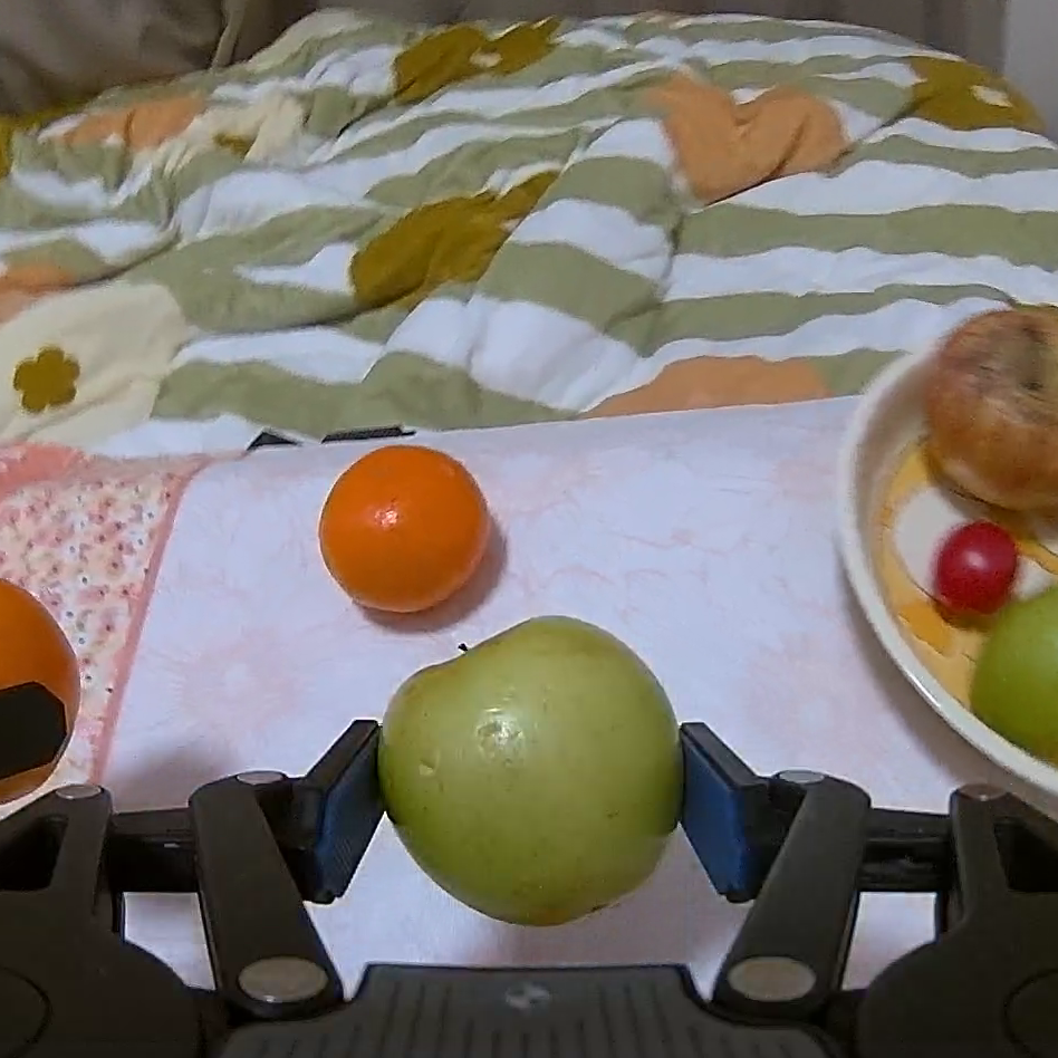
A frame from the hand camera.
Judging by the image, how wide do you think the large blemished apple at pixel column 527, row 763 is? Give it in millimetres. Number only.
45
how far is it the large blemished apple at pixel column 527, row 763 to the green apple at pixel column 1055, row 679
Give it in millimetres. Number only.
171
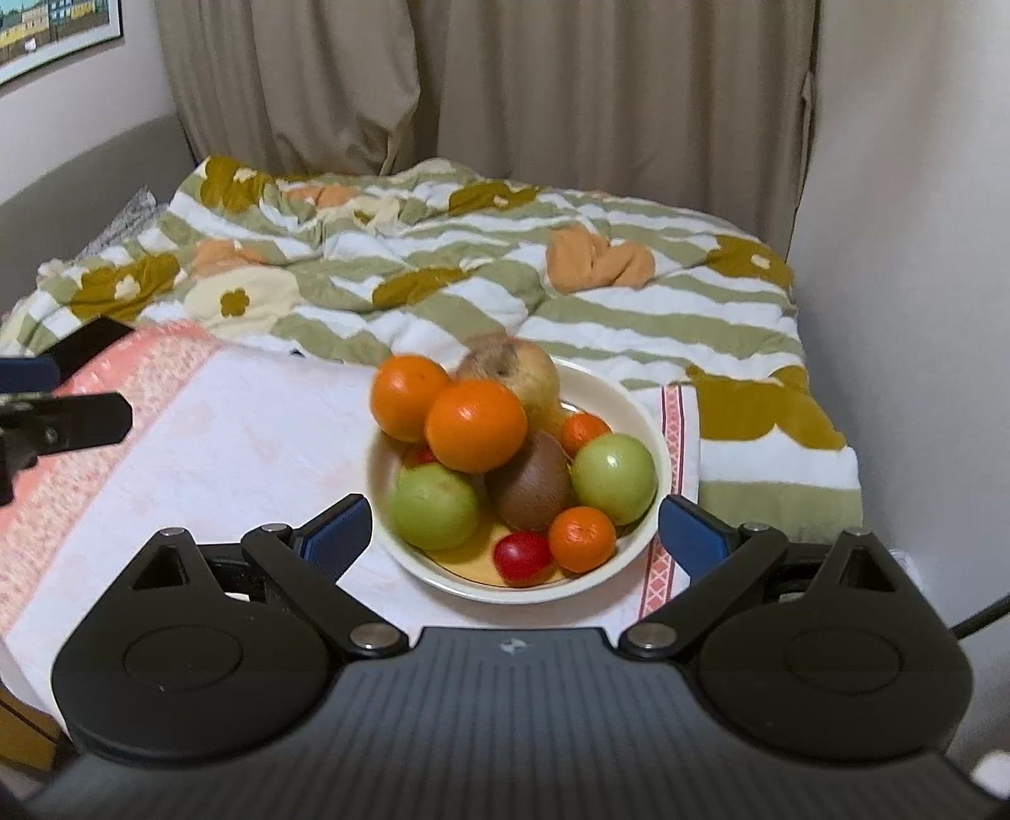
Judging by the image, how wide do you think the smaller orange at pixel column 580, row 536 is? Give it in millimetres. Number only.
37
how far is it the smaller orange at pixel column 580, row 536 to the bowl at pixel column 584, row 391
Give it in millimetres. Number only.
136
